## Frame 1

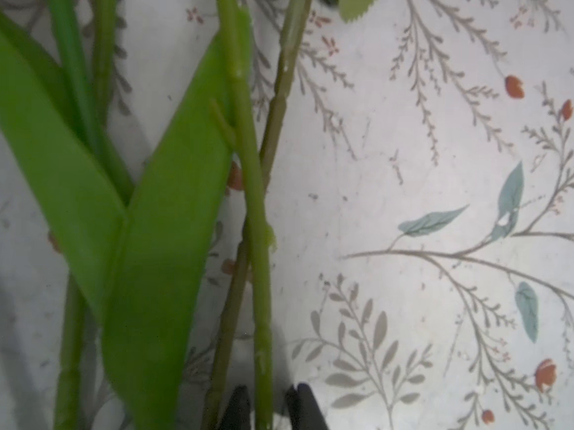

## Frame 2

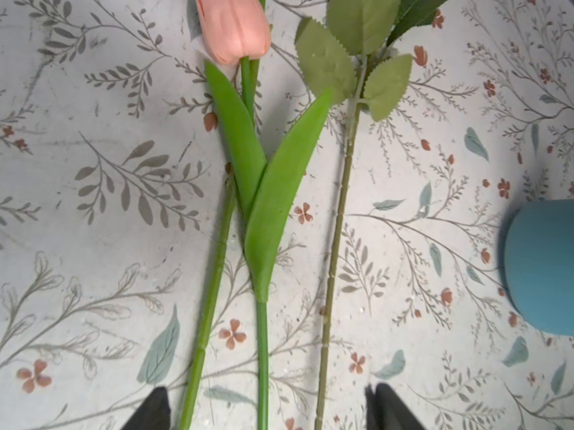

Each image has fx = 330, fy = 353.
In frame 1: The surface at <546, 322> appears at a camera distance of 13.6 cm.
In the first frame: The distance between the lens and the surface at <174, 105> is 8.9 cm.
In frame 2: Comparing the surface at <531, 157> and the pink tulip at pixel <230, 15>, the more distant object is the surface at <531, 157>.
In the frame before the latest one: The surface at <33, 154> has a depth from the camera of 6.5 cm.
